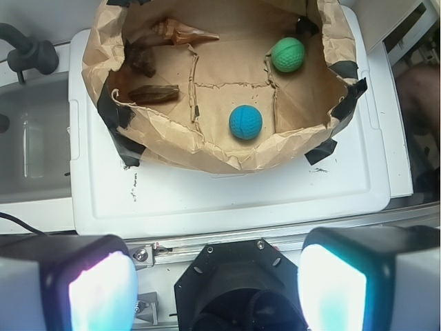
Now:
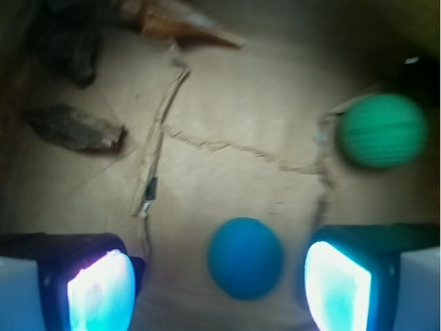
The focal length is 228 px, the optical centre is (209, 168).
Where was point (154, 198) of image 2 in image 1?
[198, 114]
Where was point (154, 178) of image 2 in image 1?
[196, 105]
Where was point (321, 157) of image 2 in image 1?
[268, 76]
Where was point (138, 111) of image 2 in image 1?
[181, 79]
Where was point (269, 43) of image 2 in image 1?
[230, 34]
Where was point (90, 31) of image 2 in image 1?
[149, 49]
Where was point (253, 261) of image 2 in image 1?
[248, 116]
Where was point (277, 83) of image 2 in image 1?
[239, 50]
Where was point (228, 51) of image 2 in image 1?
[213, 42]
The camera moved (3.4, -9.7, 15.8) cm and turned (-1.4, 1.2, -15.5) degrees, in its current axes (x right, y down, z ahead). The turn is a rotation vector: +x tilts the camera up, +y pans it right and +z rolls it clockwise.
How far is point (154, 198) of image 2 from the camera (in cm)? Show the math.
Same point in image 1: (198, 114)
Lens distortion: small
Without the rotation = (198, 114) rotated by (1.4, -1.2, 15.5) degrees = (209, 106)
Disparity in y = 106 - 198 = -92 px
Pixels from centre = 106 - 168 = -62 px
Depth = (focal length * move down - pixels from centre * move ahead) / disparity = (228 * (-9.7) - (-62) * 15.8) / (-92) = (-2211.6 - (-979.6)) / (-92) = -1232 / (-92) = 13.4 cm
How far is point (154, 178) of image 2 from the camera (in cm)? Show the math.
Same point in image 1: (196, 105)
Lens distortion: small
Without the rotation = (196, 105) rotated by (1.4, -1.2, 15.5) degrees = (209, 97)
Disparity in y = 97 - 178 = -81 px
Pixels from centre = 97 - 168 = -71 px
Depth = (focal length * move down - pixels from centre * move ahead) / disparity = (228 * (-9.7) - (-71) * 15.8) / (-81) = (-2211.6 - (-1121.8)) / (-81) = -1089.8 / (-81) = 13.5 cm
